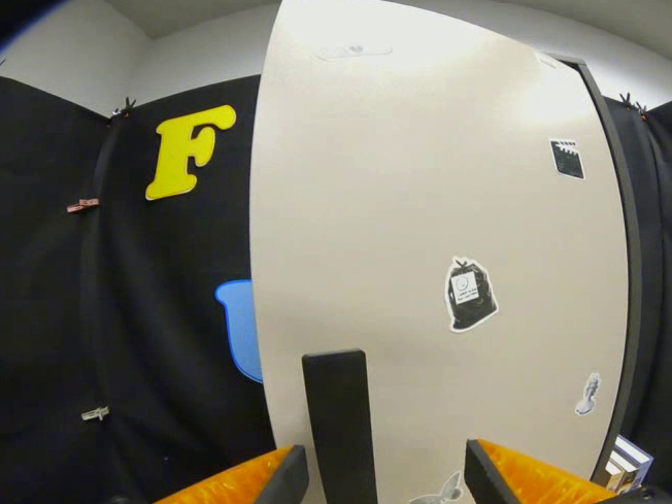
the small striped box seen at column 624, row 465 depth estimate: 27.7 centimeters.
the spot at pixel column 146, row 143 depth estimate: 81.8 centimeters.
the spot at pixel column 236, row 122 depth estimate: 79.6 centimeters.
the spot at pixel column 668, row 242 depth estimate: 66.9 centimeters.
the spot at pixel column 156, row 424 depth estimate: 68.5 centimeters.
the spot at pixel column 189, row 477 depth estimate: 65.9 centimeters.
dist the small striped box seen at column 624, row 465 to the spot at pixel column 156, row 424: 104.2 centimeters.
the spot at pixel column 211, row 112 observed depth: 80.7 centimeters.
